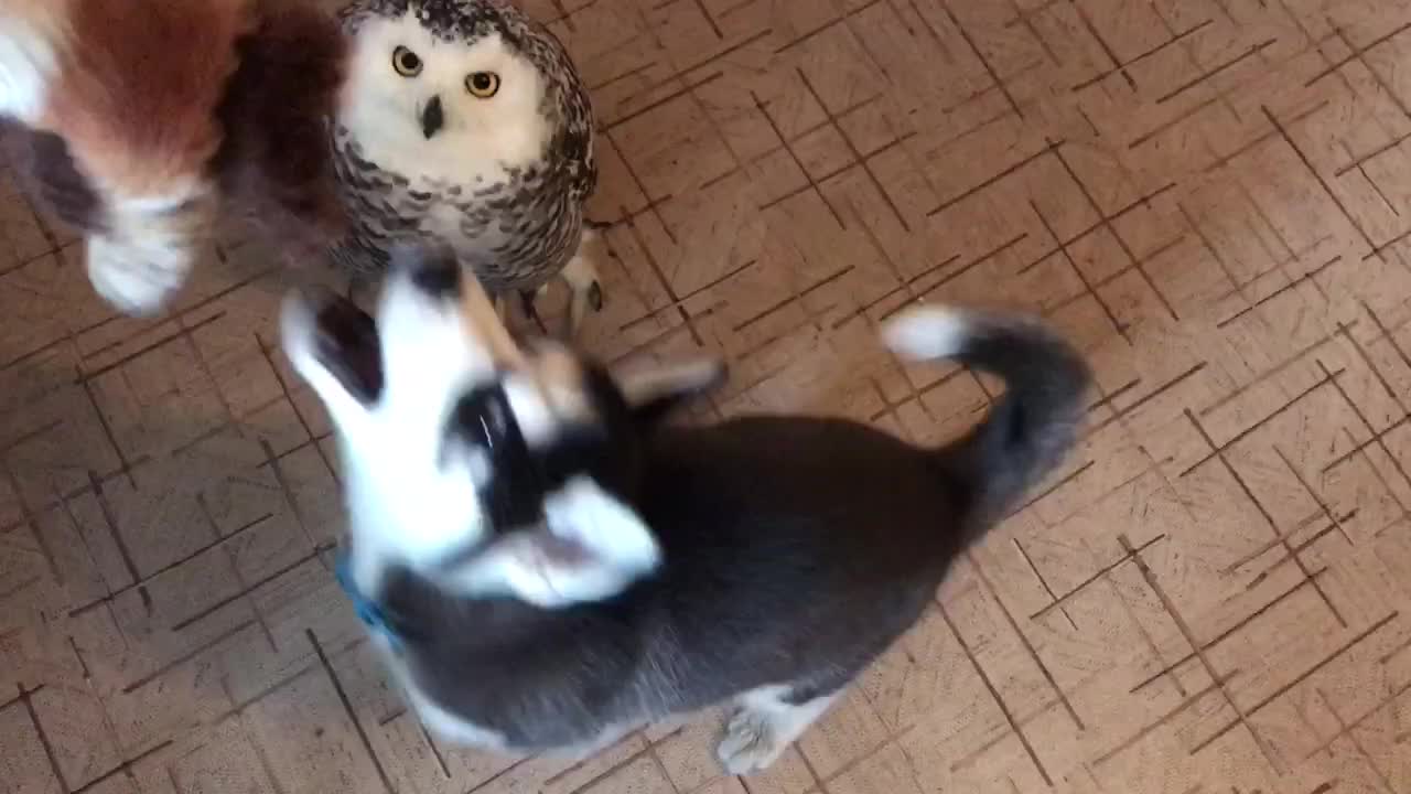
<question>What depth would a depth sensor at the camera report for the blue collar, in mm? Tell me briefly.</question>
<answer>Depth: 1069 mm.</answer>
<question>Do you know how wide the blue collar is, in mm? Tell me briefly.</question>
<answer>12 mm or so.</answer>
